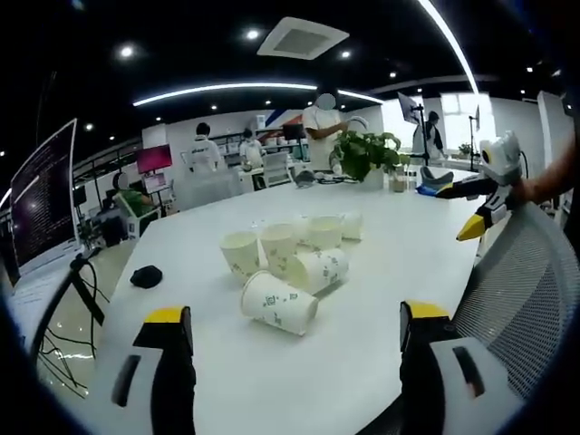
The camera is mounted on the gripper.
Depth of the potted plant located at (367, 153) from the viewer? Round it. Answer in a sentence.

Looking through the camera, the potted plant located at (367, 153) is about 0.79m away.

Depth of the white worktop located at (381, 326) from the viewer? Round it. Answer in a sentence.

Looking through the camera, the white worktop located at (381, 326) is about 0.21m away.

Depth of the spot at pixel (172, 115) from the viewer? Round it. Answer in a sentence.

Looking through the camera, the spot at pixel (172, 115) is about 3.61m away.

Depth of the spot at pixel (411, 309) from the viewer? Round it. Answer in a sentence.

Looking through the camera, the spot at pixel (411, 309) is about 0.08m away.

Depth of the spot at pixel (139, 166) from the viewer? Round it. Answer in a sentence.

Looking through the camera, the spot at pixel (139, 166) is about 2.15m away.

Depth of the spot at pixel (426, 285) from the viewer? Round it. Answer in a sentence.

Looking through the camera, the spot at pixel (426, 285) is about 0.26m away.

